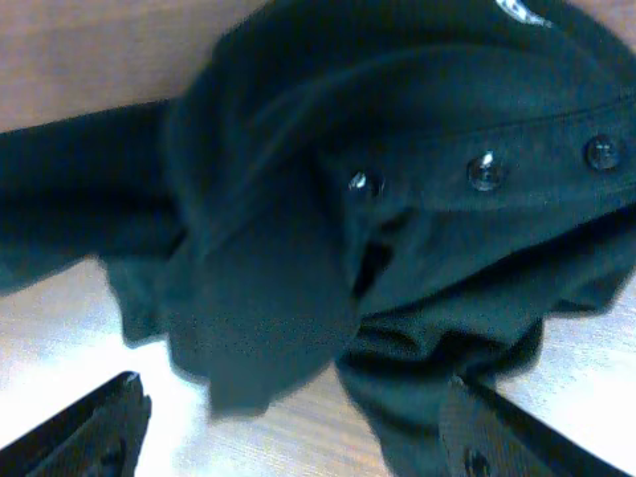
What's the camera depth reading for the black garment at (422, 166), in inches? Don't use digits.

Six inches.

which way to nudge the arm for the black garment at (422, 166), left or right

Right.

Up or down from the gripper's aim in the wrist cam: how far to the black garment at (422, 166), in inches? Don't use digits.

Up by one inch.

